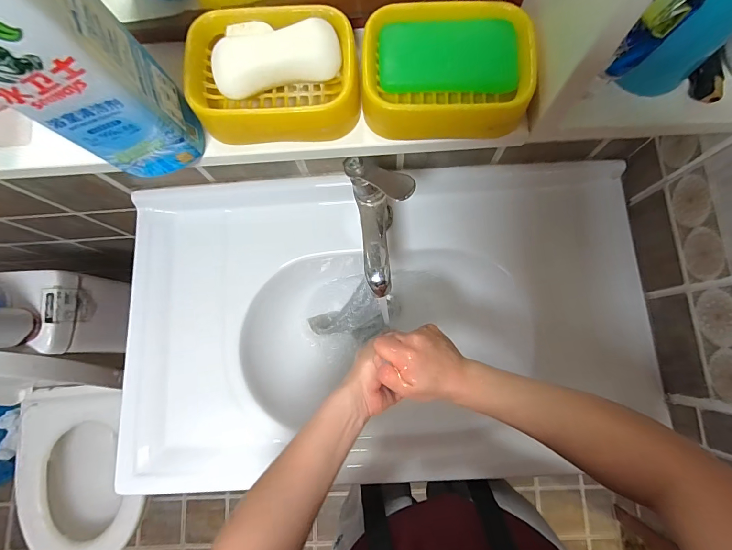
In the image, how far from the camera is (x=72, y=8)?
0.178 metres

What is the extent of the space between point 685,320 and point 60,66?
26.31 inches

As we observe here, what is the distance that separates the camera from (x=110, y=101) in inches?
8.29

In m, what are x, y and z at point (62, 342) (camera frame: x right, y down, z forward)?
(-0.570, 0.127, 0.707)

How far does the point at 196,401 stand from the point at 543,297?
58.0 centimetres

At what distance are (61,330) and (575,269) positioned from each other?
3.029 ft

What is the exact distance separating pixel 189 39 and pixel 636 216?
24.94 inches

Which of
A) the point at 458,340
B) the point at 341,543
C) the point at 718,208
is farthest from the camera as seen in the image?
the point at 458,340

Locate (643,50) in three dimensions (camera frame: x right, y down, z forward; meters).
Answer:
(0.181, -0.146, 0.229)

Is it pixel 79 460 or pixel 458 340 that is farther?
pixel 79 460

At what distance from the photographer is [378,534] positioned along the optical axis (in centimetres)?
45.3

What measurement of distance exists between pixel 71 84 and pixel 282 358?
52.4cm

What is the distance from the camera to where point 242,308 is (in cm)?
61.7

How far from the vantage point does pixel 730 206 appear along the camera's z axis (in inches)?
15.75

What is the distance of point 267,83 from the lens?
25.9cm

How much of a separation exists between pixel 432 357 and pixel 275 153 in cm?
25.8

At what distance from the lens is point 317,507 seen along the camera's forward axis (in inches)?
13.78

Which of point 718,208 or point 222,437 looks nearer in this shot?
point 718,208

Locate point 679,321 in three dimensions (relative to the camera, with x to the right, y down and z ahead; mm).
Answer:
(433, 65, 482)

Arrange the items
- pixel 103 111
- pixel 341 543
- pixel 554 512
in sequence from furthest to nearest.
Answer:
pixel 554 512 > pixel 341 543 > pixel 103 111

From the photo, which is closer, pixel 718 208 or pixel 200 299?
pixel 718 208

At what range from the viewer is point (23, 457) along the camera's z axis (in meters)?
0.955

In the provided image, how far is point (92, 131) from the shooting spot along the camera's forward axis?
22.8 cm
